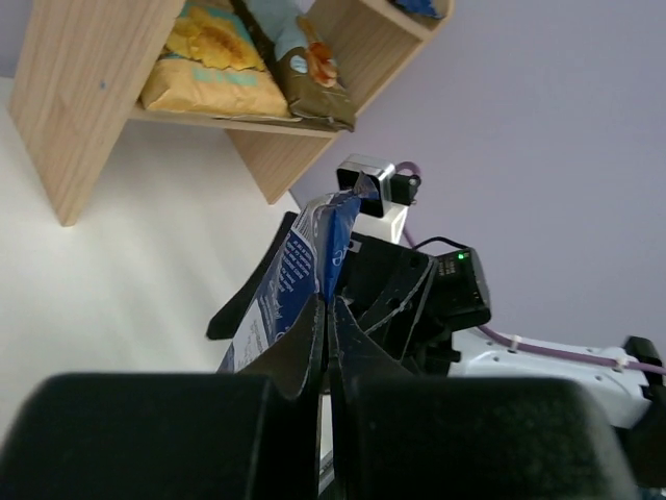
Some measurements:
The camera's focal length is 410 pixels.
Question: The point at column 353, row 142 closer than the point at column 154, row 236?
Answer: no

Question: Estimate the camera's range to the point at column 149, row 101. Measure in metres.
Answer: approx. 0.402 metres

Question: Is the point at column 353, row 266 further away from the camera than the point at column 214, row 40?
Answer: no

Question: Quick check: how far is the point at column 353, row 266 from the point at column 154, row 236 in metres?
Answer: approx. 0.407 metres

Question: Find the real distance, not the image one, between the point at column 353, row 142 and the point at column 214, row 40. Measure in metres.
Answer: approx. 0.443 metres

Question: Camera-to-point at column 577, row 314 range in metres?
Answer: approx. 0.697 metres

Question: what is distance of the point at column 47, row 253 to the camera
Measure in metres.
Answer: approx. 0.490 metres

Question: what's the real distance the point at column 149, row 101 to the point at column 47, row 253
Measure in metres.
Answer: approx. 0.241 metres

